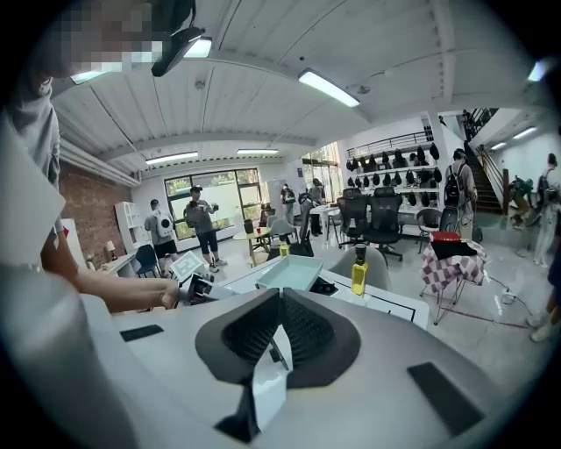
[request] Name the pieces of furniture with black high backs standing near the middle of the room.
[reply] Black office chairs.
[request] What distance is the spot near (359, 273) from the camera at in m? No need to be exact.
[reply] 0.4 m
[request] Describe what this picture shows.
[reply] A fisheye view over a gripper shows a bright, busy room with several people standing around, office chairs, tables and a wall rack of dark items.
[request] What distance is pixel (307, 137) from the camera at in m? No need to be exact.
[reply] 3.7 m
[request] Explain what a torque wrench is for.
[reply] It tightens a bolt or nut to a specific, measured torque.
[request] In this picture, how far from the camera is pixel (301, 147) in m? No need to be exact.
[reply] 4.4 m
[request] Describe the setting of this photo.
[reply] It is a large indoor workspace with a white ceiling, strip lights, a brick wall and a staircase.
